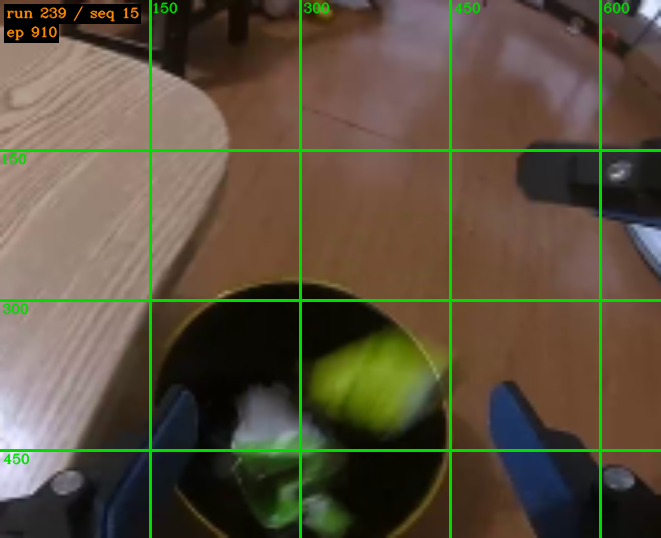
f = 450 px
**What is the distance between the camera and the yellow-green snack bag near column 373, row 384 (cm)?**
42.8 cm.

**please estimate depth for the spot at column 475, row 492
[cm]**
56.6 cm.

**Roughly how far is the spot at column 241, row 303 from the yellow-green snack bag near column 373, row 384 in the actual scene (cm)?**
15.0 cm.

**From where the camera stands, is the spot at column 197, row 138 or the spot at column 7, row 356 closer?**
The spot at column 7, row 356.

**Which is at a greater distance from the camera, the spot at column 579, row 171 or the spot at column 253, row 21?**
The spot at column 253, row 21.

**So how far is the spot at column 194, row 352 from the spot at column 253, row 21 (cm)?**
123.0 cm.

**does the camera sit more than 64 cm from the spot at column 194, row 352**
No.

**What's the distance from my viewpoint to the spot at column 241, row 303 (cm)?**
39.3 cm.

